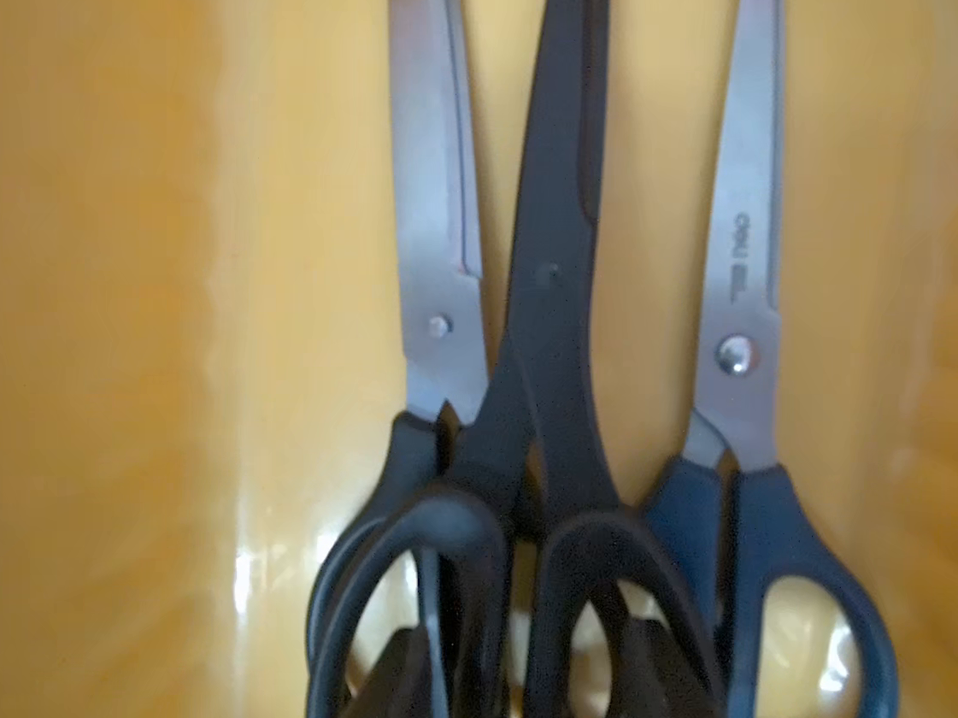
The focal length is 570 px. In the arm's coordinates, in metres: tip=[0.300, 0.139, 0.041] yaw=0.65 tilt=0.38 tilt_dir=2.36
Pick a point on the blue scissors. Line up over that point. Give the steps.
Blue scissors: at (781, 548)
Where the gripper would land: (521, 645)
Offset right in the image ≈ 0.047 m
Offset up in the image ≈ 0.013 m
Image right, in the arm's axes = (cos(yaw), sin(yaw)) = (cos(0.65), sin(0.65)) = (0.796, 0.605)
Image up, in the arm's axes = (-sin(yaw), cos(yaw)) = (-0.605, 0.796)
Move = offset right × image right + offset up × image up = 0.047 × (0.796, 0.605) + 0.013 × (-0.605, 0.796) = (0.030, 0.039) m
New position = tip + move = (0.300, 0.139) + (0.030, 0.039) = (0.330, 0.178) m
Distance to move = √(0.030² + 0.039²) = 0.049 m
Lined up already (within 0.02 m)? 0.049 ≥ 0.02, so no
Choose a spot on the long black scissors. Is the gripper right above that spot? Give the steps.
Long black scissors: at (462, 519)
Where the gripper would land: (521, 645)
Offset right in the image ≈ -0.011 m
Offset up in the image ≈ 0.021 m
Image right, in the arm's axes = (cos(yaw), sin(yaw)) = (cos(0.65), sin(0.65)) = (0.796, 0.605)
Image up, in the arm's axes = (-sin(yaw), cos(yaw)) = (-0.605, 0.796)
Move = offset right × image right + offset up × image up = -0.011 × (0.796, 0.605) + 0.021 × (-0.605, 0.796) = (-0.021, 0.010) m
New position = tip + move = (0.300, 0.139) + (-0.021, 0.010) = (0.279, 0.149) m
Distance to move = √((-0.021)² + 0.010²) = 0.023 m
Lined up (within 0.02 m)? 0.023 ≥ 0.02, so no
